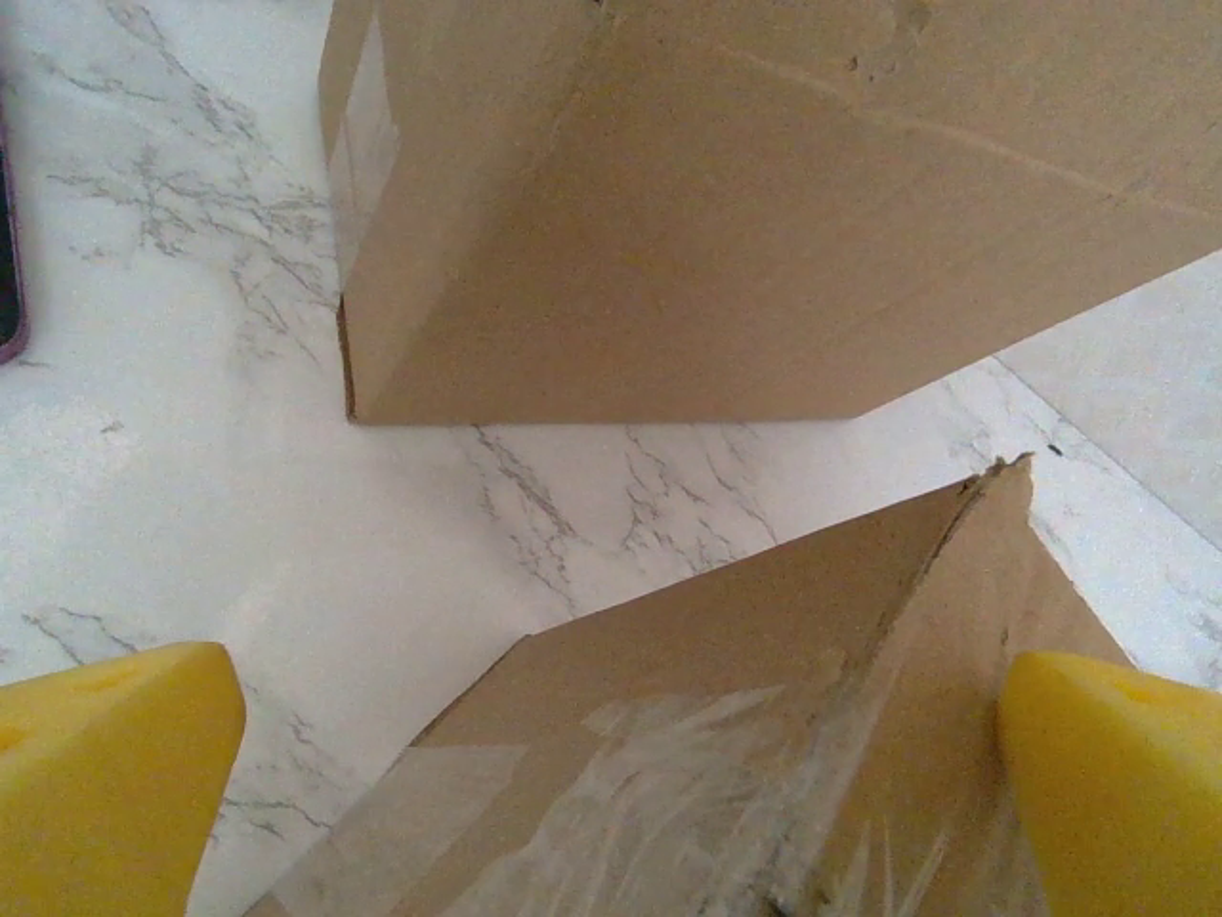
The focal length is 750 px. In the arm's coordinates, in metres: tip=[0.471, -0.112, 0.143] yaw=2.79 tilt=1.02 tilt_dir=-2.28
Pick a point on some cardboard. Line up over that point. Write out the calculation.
Cardboard: pixel (760, 736)
Spot straight below the gripper: (367, 729)
Gap right in the image ≈ 0.015 m
Gap up in the image ≈ -0.006 m
Image right, in the arm's axes = (cos(yaw), sin(yaw)) = (cos(2.79), sin(2.79)) = (-0.939, 0.344)
Image up, in the arm's axes = (-sin(yaw), cos(yaw)) = (-0.344, -0.939)
Move = gap right × image right + gap up × image up = 0.015 × (-0.939, 0.344) + (-0.006) × (-0.344, -0.939) = (-0.012, 0.011) m
New position = tip + move = (0.471, -0.112) + (-0.012, 0.011) = (0.459, -0.101) m
Length of the move = √((-0.012)² + 0.011²) = 0.016 m
Lined up before the move (within 0.02 m)? 0.016 < 0.02, so yes
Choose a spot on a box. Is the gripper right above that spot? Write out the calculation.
Box: pixel (617, 211)
Spot straight below the gripper: (367, 729)
Gap right in the image ≈ 0.005 m
Gap up in the image ≈ 0.088 m
Image right, in the arm's axes = (cos(yaw), sin(yaw)) = (cos(2.79), sin(2.79)) = (-0.939, 0.344)
Image up, in the arm's axes = (-sin(yaw), cos(yaw)) = (-0.344, -0.939)
Move = gap right × image right + gap up × image up = 0.005 × (-0.939, 0.344) + 0.088 × (-0.344, -0.939) = (-0.035, -0.081) m
New position = tip + move = (0.471, -0.112) + (-0.035, -0.081) = (0.436, -0.193) m
Length of the move = √((-0.035)² + (-0.081)²) = 0.088 m
Lined up (within 0.02 m)? 0.088 ≥ 0.02, so no
